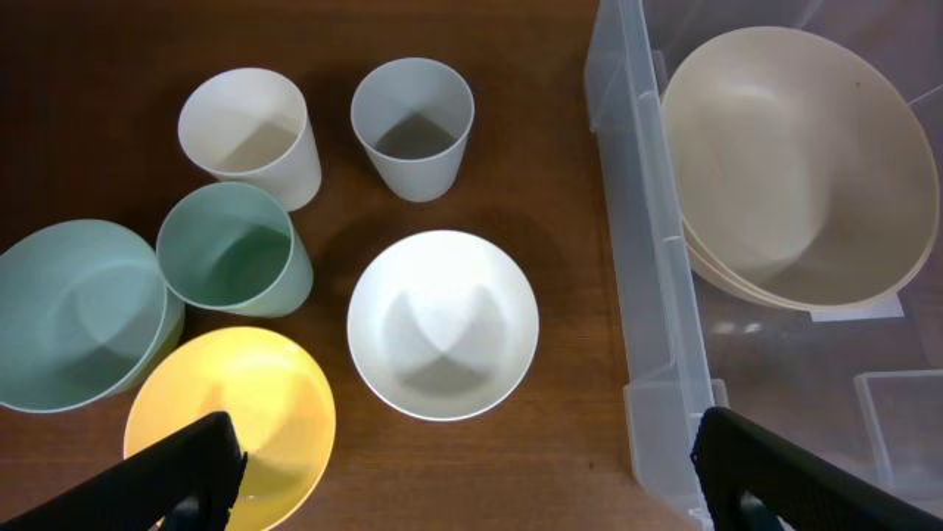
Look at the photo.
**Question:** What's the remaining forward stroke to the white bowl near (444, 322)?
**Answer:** 22.1cm

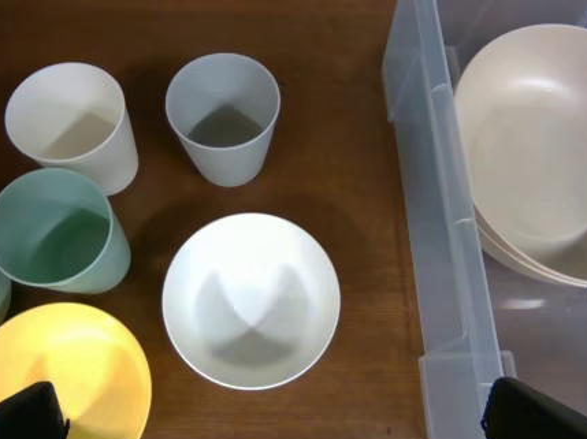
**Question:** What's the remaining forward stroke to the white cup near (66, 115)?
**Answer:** 27.6cm

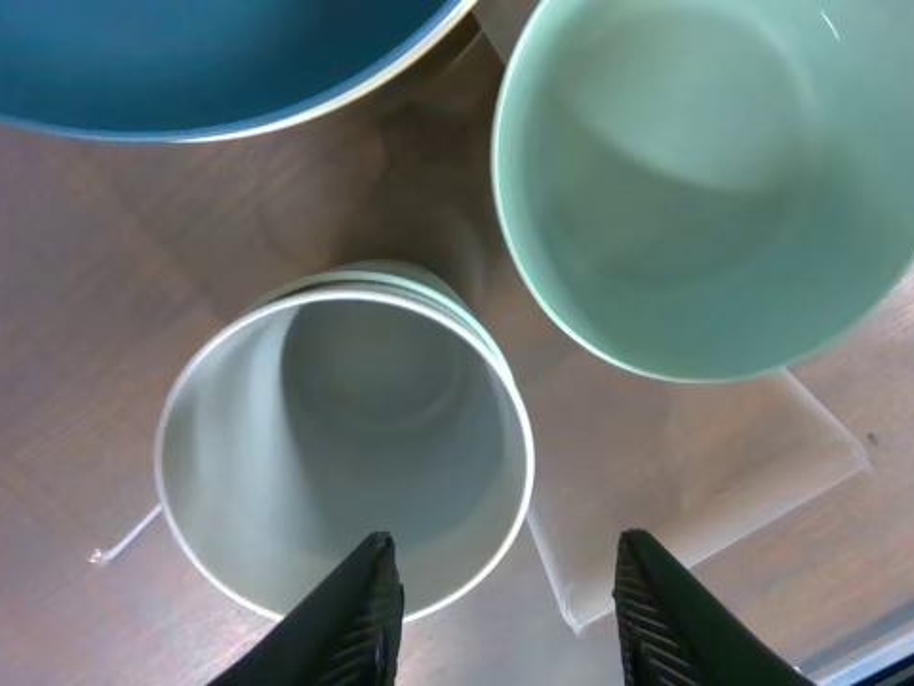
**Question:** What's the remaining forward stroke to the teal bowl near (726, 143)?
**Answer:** 16.1cm

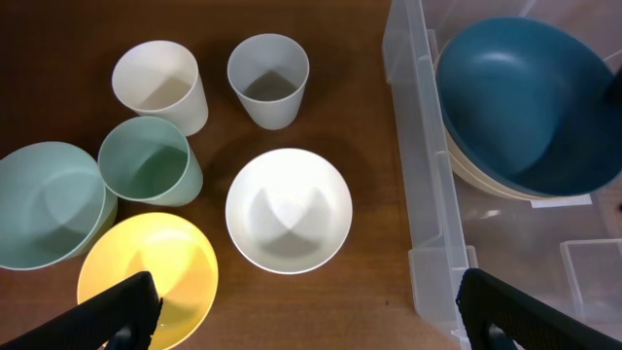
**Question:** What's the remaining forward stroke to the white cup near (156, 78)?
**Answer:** 27.5cm

